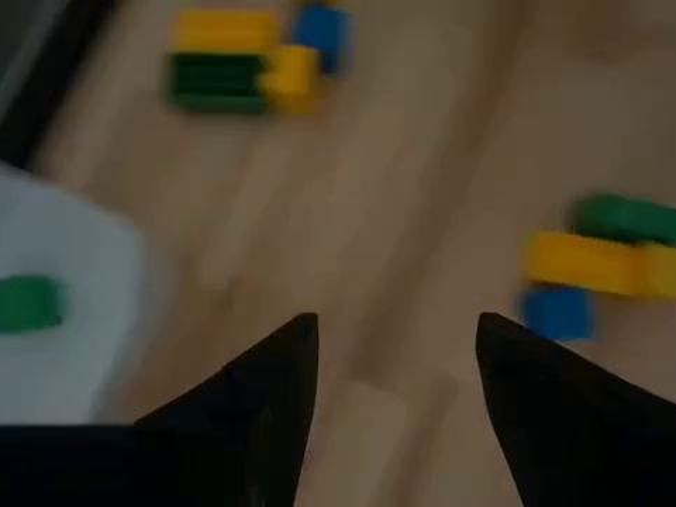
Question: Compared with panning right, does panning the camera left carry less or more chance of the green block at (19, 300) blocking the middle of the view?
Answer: More.

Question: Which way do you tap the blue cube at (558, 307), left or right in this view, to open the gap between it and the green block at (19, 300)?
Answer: Right.

